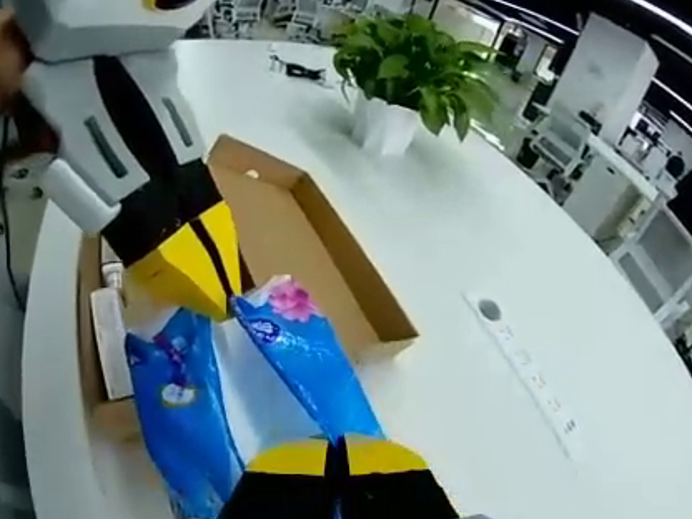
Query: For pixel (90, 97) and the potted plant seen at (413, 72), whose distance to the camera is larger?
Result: potted plant seen at (413, 72)
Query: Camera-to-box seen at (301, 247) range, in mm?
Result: 419
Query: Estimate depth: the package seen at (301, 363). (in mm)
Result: 136
